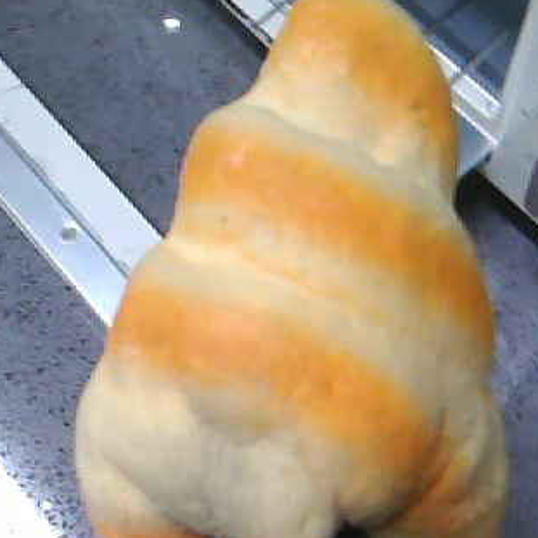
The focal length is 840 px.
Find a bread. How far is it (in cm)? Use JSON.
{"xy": [289, 390], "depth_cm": 10.9}
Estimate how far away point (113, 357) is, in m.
0.12
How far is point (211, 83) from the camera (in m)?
0.39
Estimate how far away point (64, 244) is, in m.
0.34
